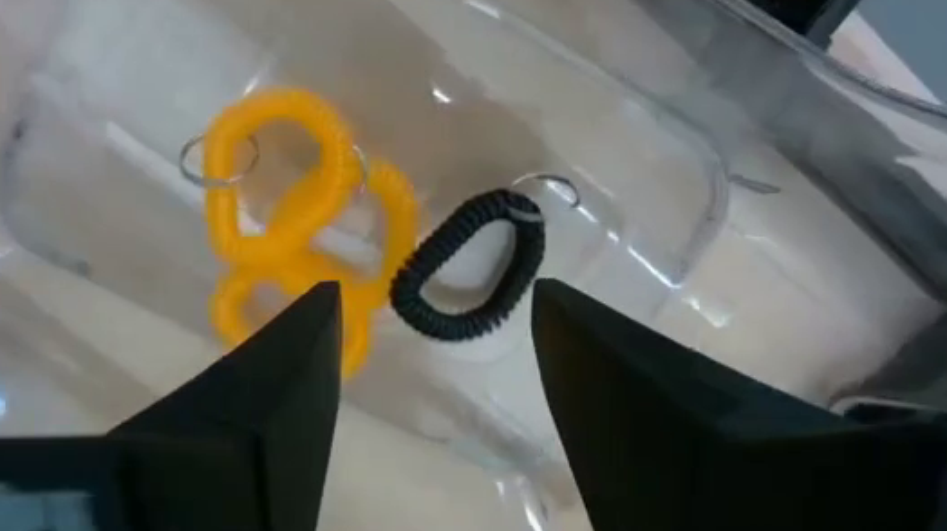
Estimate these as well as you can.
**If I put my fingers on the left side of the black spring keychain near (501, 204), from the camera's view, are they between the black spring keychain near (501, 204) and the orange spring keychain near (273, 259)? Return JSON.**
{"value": "yes"}

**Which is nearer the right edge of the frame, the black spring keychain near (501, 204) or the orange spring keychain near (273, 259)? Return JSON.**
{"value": "the black spring keychain"}

